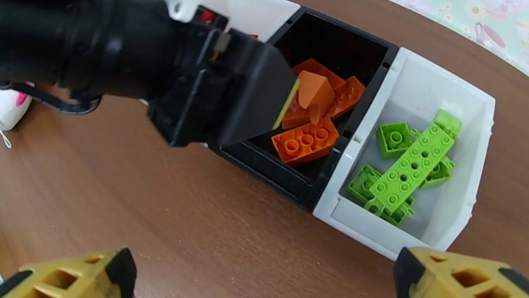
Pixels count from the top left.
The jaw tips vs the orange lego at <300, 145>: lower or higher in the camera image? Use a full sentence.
The jaw tips are lower in the camera image.
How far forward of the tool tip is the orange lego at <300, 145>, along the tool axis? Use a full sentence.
The fingertips would draw level with the orange lego at <300, 145> after a forward move of 20.2 cm.
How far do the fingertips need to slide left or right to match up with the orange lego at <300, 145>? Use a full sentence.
The left-right offset of the orange lego at <300, 145> with respect to the end effector is 2.5 cm right.
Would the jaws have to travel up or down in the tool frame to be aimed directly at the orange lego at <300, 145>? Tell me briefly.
Shift down.
